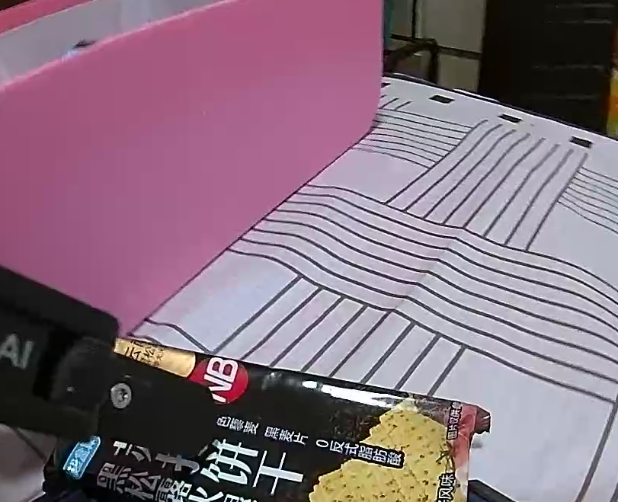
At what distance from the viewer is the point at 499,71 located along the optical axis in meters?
1.384

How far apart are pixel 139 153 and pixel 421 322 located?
11.9 centimetres

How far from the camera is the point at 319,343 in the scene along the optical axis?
0.204 m

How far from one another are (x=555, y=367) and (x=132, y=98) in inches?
6.82

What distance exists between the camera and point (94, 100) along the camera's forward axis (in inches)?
6.38

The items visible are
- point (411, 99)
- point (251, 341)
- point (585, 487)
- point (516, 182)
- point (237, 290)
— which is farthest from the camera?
point (411, 99)

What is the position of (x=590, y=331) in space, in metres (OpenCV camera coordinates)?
(0.113, 0.028, 0.208)

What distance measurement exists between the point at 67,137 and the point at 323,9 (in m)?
0.160

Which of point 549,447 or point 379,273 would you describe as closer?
point 549,447

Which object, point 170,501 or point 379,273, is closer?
point 170,501

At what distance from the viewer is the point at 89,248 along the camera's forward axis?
0.584ft

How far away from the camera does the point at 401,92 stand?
429mm

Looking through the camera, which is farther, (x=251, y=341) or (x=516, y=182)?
(x=516, y=182)

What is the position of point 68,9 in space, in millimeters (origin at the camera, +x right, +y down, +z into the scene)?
(-160, -175, 345)

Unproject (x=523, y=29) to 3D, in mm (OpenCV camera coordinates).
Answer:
(536, -575, 1285)

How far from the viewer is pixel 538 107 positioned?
4.547 feet

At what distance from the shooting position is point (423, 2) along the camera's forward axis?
1.516m

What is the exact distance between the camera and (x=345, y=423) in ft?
0.437

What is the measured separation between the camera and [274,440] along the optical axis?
0.431 feet

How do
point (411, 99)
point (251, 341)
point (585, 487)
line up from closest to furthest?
point (585, 487)
point (251, 341)
point (411, 99)

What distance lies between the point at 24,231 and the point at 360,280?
0.134m

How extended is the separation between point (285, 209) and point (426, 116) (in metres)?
0.159

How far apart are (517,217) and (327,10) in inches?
5.49
